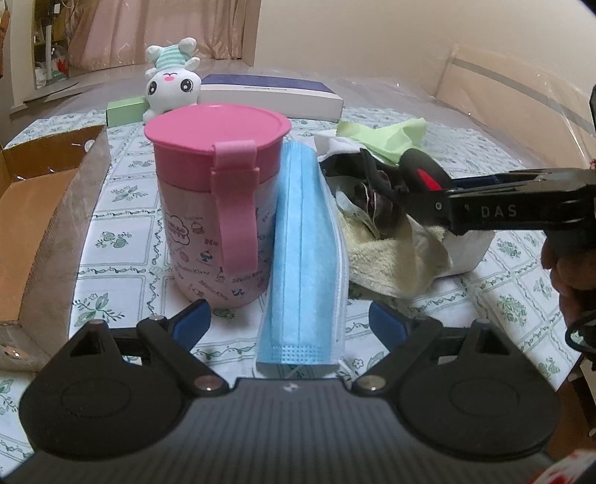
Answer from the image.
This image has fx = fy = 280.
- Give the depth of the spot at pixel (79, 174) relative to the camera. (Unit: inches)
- 8.8 inches
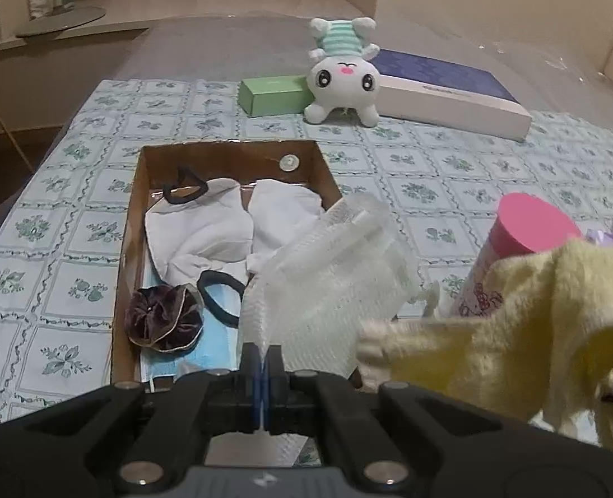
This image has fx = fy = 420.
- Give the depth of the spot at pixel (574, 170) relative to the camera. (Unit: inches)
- 27.2 inches
